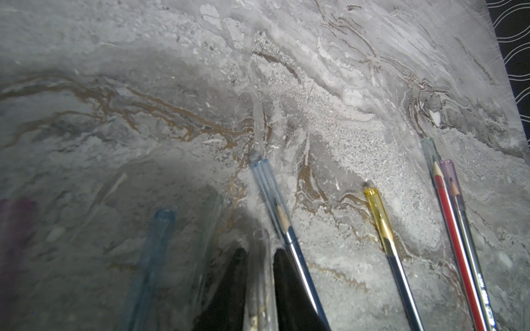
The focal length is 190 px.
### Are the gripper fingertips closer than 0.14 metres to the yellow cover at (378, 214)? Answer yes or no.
Yes

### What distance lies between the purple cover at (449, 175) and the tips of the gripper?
0.207 metres

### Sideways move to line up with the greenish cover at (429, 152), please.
0.167 metres right

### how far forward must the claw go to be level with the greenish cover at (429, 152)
0.104 metres

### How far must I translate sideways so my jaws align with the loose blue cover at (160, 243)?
0.045 metres left

